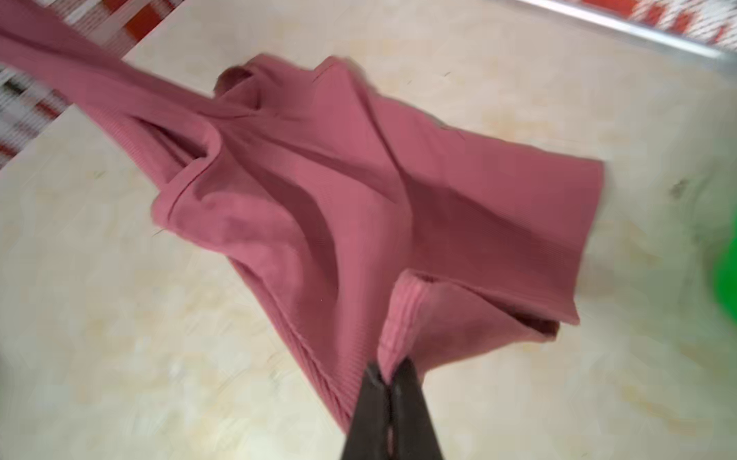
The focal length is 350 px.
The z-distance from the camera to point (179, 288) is 38.4 centimeters.
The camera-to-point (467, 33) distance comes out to 41.9 centimeters.
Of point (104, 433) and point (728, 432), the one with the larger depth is point (104, 433).
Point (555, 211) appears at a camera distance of 32.2 centimeters.
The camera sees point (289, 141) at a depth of 40.3 centimeters.
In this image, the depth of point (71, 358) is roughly 38.4 centimeters.
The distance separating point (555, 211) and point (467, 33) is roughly 24.8 centimeters.
